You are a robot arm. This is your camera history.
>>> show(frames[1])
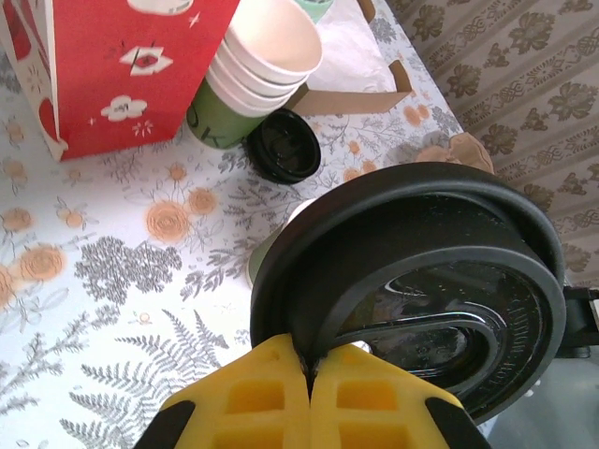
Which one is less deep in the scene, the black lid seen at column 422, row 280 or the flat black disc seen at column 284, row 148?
the black lid
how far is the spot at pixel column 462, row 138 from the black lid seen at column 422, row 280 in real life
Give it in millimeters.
609 millimetres
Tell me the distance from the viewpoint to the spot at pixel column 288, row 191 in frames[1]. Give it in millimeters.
441 millimetres
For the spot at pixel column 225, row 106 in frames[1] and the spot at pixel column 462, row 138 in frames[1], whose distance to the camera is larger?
the spot at pixel column 462, row 138 in frames[1]
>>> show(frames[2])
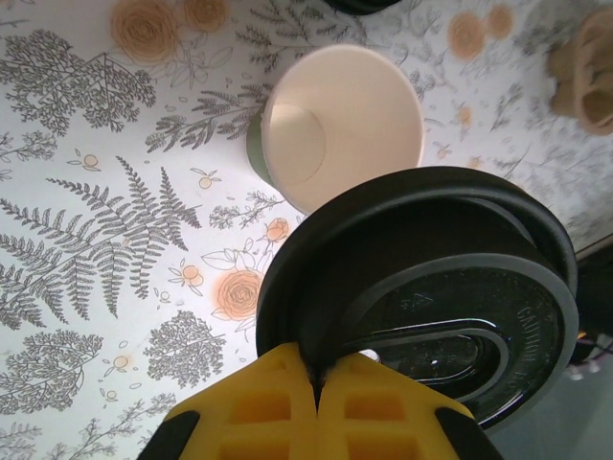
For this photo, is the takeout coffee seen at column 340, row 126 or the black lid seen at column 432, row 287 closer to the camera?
the black lid
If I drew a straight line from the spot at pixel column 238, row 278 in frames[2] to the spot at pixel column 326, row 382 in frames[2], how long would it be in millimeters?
226 millimetres
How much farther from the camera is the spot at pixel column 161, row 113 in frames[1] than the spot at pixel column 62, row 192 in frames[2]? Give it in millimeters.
91 millimetres
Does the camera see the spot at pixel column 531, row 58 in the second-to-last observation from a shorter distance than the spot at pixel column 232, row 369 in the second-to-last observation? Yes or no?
no
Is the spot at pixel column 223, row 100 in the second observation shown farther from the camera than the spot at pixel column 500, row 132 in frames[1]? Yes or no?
no
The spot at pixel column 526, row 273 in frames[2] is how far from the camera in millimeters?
78 millimetres
